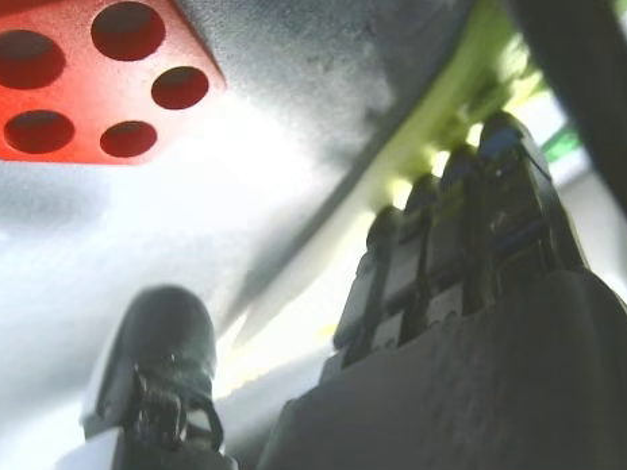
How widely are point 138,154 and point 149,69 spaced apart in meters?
0.030

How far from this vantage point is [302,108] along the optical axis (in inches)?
6.43

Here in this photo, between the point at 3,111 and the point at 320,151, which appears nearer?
the point at 3,111

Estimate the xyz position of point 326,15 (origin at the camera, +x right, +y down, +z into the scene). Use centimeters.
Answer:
(0.4, -6.3, 13.4)

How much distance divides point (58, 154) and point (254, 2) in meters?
0.063

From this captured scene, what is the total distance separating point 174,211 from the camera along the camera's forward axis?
0.182 meters

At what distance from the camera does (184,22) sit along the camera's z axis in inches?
4.31

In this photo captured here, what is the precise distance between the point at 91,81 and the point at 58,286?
114mm

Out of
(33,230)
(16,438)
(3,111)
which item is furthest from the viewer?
(16,438)

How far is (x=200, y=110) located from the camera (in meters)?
0.132

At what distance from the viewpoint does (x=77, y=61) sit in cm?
10.4

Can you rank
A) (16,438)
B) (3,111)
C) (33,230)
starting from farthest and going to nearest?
(16,438) > (33,230) > (3,111)

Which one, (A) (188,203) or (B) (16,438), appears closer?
(A) (188,203)

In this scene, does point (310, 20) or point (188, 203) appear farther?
point (188, 203)

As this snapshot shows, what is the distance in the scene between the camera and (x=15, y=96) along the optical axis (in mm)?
105

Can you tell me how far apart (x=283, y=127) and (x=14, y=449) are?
0.364m

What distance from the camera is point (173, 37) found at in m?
0.110

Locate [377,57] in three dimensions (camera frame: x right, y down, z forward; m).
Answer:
(0.022, -0.061, 0.157)

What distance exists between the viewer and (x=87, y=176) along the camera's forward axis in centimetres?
14.7

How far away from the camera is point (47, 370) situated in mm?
261

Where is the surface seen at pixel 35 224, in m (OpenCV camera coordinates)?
(-0.090, -0.003, 0.157)
